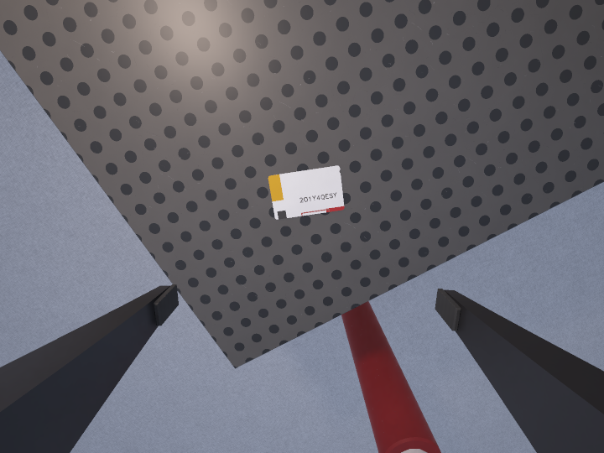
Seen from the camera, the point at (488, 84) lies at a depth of 32.9 centimeters.
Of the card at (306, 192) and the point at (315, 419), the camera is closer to the card at (306, 192).
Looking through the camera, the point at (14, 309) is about 132.2 centimeters away.
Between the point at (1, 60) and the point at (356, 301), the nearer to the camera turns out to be the point at (356, 301).
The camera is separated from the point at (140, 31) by 31.1 centimeters.
